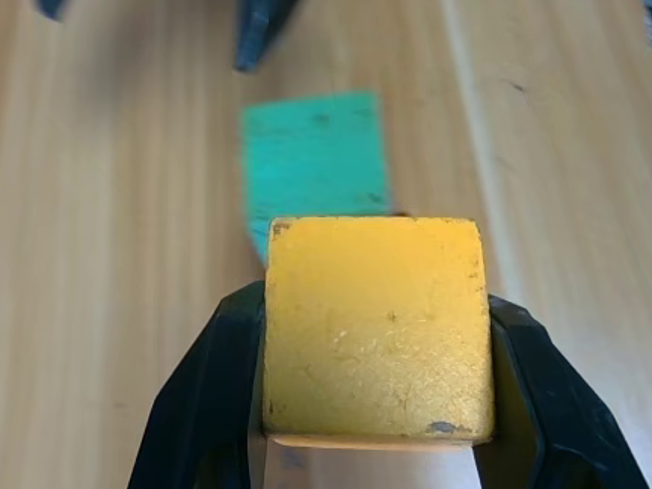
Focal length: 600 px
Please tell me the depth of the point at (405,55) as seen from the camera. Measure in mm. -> around 282 mm
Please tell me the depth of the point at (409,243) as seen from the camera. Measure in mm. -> around 105 mm
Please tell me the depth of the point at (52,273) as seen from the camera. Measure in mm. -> around 251 mm
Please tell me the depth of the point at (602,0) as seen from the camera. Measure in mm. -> around 282 mm
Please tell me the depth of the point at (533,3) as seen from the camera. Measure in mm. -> around 286 mm
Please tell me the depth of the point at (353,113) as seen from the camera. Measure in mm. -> around 172 mm
